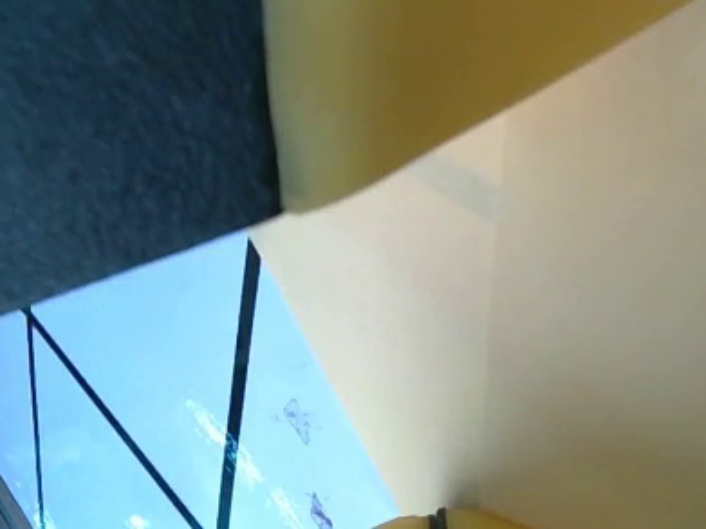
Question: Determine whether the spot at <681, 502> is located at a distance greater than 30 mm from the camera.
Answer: yep

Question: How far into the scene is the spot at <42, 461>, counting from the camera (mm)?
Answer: about 238 mm

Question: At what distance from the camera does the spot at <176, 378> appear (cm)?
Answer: about 14.7 cm

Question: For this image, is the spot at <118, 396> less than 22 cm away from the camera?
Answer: yep

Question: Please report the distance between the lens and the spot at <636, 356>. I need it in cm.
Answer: about 6.7 cm

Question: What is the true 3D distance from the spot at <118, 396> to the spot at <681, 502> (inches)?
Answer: about 5.5 in

